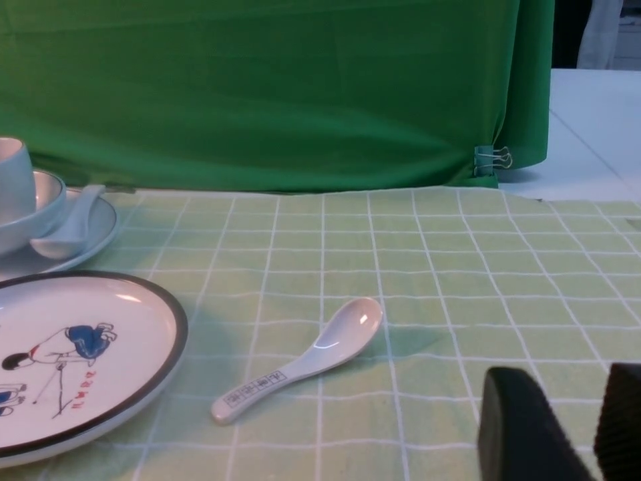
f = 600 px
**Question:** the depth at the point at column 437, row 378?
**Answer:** 0.39 metres.

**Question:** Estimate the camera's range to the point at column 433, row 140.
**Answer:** 0.66 metres.

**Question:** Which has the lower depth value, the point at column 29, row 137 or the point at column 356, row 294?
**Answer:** The point at column 356, row 294.

